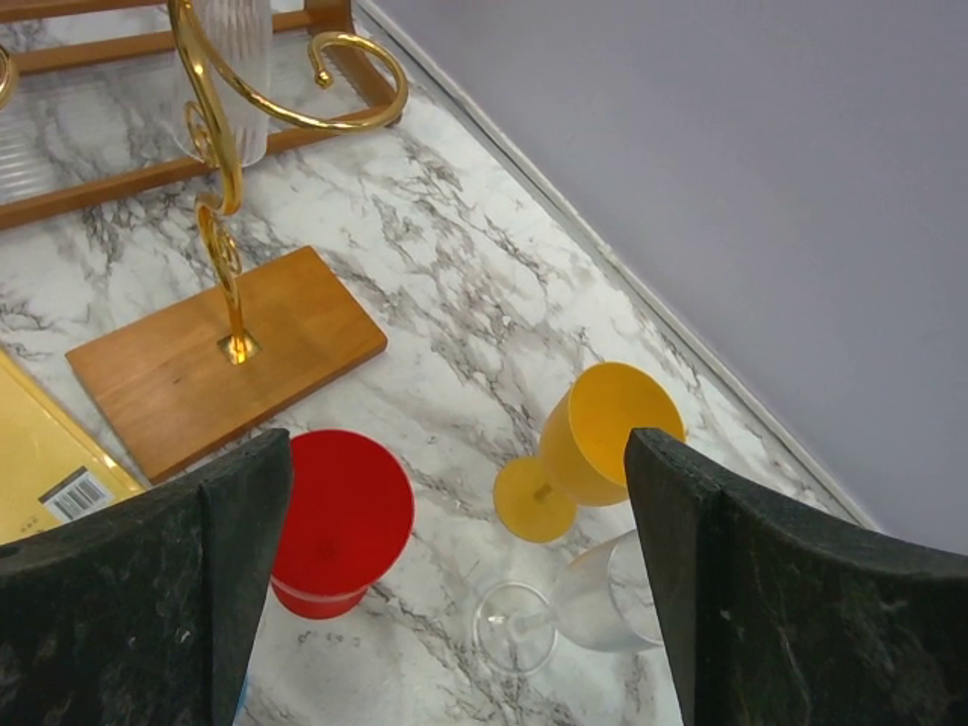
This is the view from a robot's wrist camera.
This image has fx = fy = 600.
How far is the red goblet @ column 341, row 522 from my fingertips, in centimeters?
Approx. 20.0 cm
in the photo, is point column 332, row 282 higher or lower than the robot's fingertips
Higher
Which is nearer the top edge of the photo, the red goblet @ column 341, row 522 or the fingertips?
The fingertips
